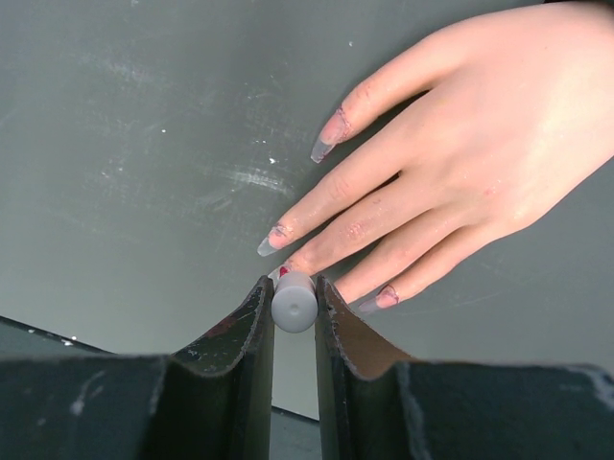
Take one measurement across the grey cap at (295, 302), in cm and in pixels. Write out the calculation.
Physical size ≈ 1.4 cm
Endpoints: (271, 302), (317, 302)
Size in pixels = 317 − 271 = 46 px
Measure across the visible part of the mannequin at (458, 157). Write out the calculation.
Physical size ≈ 8.6 cm
Endpoints: (397, 57), (507, 235)
Size in pixels = √((507 − 397)² + (235 − 57)²) = 209 px
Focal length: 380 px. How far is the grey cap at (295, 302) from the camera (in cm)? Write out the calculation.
Depth = focal length × physical size / size in pixels = 380 × 1.4 / 46 = 11.6 cm
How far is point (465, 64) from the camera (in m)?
0.14
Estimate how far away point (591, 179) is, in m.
0.18
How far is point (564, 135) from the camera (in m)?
0.13
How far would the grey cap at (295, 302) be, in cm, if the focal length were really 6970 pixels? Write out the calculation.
Depth = focal length × physical size / size in pixels = 6970 × 1.4 / 46 = 212.1 cm
